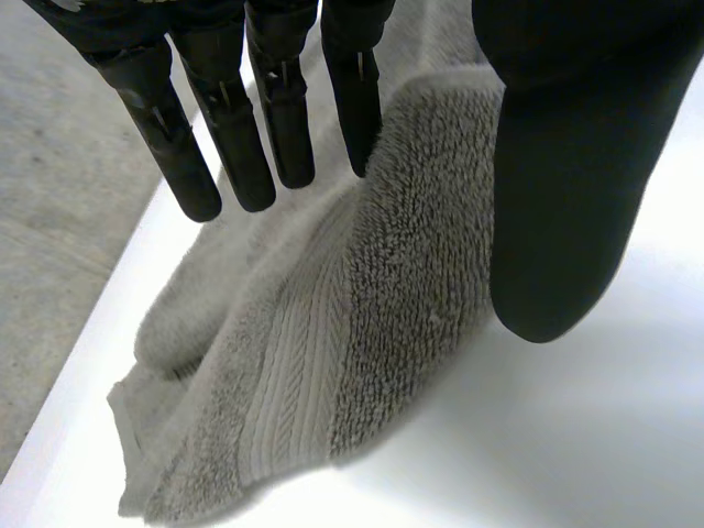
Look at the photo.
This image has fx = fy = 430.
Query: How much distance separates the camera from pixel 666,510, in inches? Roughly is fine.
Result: Looking through the camera, pixel 666,510 is about 5 inches away.
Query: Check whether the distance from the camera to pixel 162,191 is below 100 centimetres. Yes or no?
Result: yes
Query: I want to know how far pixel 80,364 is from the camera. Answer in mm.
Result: Pixel 80,364 is at a depth of 534 millimetres.
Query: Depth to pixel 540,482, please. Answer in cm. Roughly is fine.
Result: Along the camera's viewing axis, pixel 540,482 is 15 centimetres out.
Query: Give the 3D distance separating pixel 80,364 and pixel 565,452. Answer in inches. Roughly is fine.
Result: The distance separating pixel 80,364 and pixel 565,452 is roughly 22 inches.
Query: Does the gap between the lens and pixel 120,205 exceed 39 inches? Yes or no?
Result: no
